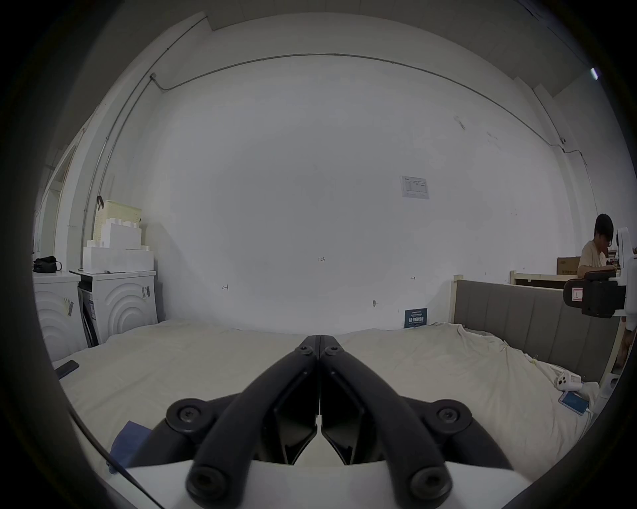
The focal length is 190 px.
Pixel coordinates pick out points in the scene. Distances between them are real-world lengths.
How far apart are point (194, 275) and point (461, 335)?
5.679 feet

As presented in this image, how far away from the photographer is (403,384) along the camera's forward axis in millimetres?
506

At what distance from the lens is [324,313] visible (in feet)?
3.743

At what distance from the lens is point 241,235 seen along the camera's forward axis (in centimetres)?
116.7

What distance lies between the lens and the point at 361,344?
899mm

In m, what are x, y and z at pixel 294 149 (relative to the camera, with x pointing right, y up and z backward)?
(-0.171, 0.742, -1.186)

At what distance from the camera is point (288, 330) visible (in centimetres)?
113.4

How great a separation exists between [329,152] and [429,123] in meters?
0.994

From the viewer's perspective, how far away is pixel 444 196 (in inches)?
46.13

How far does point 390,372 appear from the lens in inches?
23.66

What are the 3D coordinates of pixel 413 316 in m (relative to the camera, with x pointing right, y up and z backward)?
(0.640, -0.419, -1.135)

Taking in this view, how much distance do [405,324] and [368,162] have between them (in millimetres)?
1146

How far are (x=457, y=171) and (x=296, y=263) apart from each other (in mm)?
1480

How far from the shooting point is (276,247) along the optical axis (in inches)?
45.78

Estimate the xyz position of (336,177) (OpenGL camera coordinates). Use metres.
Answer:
(0.118, 0.517, -1.178)

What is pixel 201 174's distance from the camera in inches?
46.66

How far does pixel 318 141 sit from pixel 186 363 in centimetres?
150.4

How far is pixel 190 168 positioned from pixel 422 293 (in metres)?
2.001
